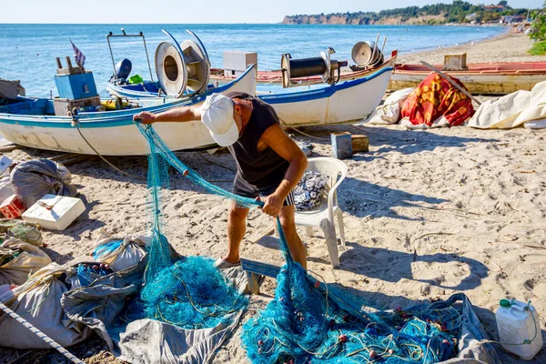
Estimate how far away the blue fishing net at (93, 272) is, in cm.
362.1
